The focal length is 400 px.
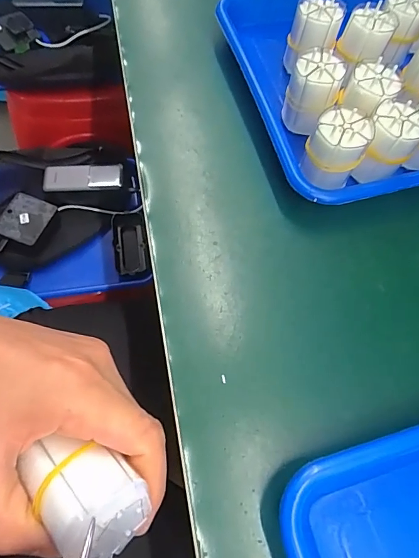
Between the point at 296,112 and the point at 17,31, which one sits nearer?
the point at 296,112

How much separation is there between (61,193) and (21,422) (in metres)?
0.55

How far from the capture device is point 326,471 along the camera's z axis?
8.79 inches

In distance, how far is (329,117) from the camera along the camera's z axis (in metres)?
0.27

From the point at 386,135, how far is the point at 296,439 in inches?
8.27

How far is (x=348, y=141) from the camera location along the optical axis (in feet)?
0.88

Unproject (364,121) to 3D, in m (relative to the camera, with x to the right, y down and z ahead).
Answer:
(0.107, -0.109, 0.272)

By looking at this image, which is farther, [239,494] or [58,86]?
[58,86]

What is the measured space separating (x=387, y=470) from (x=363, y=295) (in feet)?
0.37

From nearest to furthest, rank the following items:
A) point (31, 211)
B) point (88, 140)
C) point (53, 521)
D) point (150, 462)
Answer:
point (53, 521), point (150, 462), point (31, 211), point (88, 140)

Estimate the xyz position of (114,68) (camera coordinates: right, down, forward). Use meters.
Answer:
(-0.178, -0.393, 0.716)

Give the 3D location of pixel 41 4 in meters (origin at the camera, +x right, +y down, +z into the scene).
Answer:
(-0.319, -0.521, 0.717)

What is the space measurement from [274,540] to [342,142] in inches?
9.67

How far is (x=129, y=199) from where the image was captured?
0.67 m

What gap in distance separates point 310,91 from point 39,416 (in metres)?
0.28

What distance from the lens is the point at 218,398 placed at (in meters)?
0.26

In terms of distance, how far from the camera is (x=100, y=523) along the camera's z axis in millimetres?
154

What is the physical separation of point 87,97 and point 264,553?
70.4 centimetres

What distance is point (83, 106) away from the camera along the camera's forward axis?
2.288 feet

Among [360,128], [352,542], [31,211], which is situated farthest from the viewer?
[31,211]

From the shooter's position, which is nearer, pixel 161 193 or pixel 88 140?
pixel 161 193

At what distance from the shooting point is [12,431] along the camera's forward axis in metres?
0.16

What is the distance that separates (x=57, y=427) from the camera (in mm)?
166
